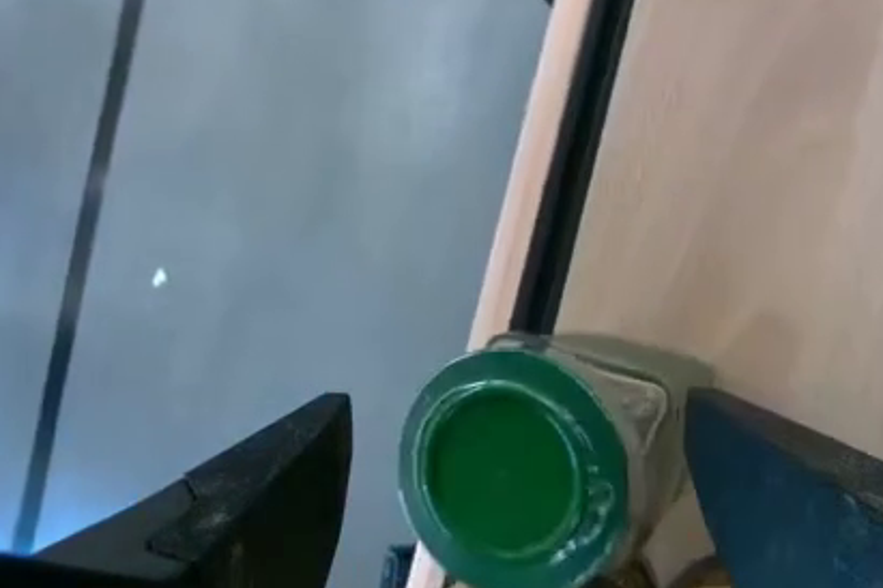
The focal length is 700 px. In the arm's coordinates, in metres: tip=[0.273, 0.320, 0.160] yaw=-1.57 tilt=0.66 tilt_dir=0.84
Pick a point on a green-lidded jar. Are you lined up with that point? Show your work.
Green-lidded jar: at (508, 475)
Spot straight below the gripper: (548, 413)
Error right in the image ≈ -0.008 m
Error up in the image ≈ -0.011 m
Image right, in the arm's axes = (cos(yaw), sin(yaw)) = (cos(-1.57), sin(-1.57)) = (0.001, -1.000)
Image up, in the arm's axes = (-sin(yaw), cos(yaw)) = (1.000, 0.001)
Move = error right × image right + error up × image up = -0.008 × (0.001, -1.000) + (-0.011) × (1.000, 0.001) = (-0.011, 0.008) m
New position = tip + move = (0.273, 0.320) + (-0.011, 0.008) = (0.262, 0.328) m
Length of the move = √((-0.011)² + 0.008²) = 0.014 m
Lined up (within 0.02 m)? 0.014 < 0.02, so yes
